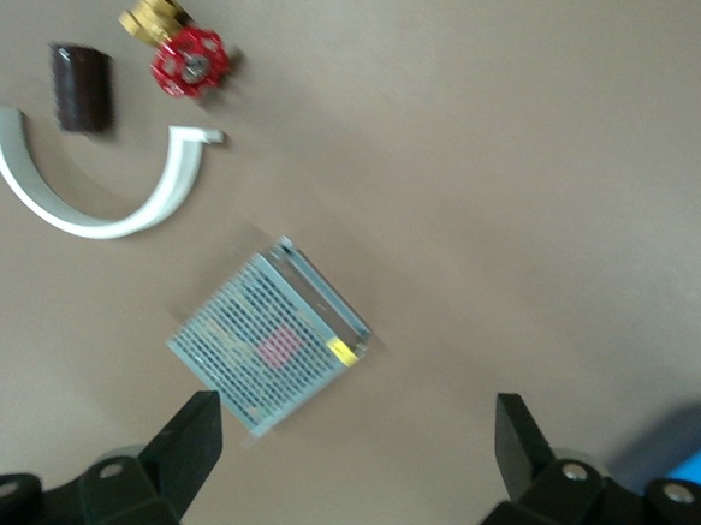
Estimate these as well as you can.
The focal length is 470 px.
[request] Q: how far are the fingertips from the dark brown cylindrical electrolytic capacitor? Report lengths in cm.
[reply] 32.5
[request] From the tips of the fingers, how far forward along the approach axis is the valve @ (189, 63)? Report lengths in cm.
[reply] 15.0
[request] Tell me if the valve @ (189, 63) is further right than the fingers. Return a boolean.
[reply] False
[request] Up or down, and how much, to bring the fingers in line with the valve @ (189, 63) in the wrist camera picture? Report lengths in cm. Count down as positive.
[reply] -16.5
